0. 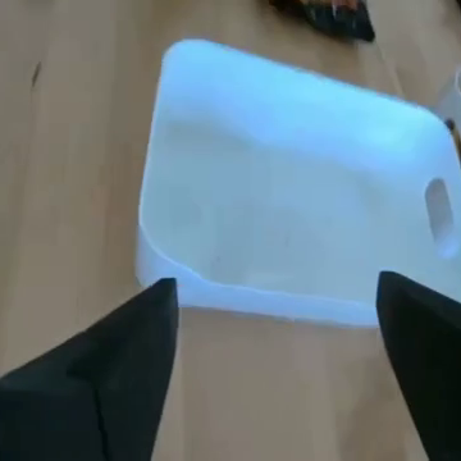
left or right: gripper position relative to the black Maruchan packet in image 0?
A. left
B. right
A
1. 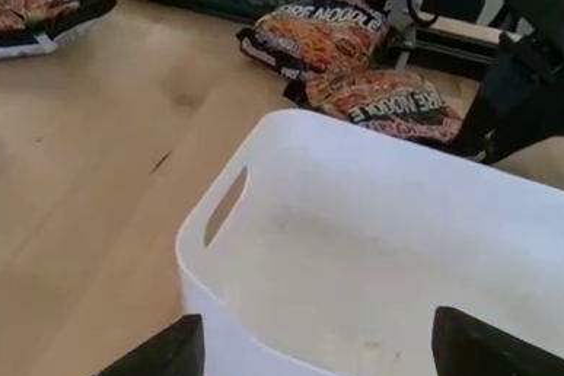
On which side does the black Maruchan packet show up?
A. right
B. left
B
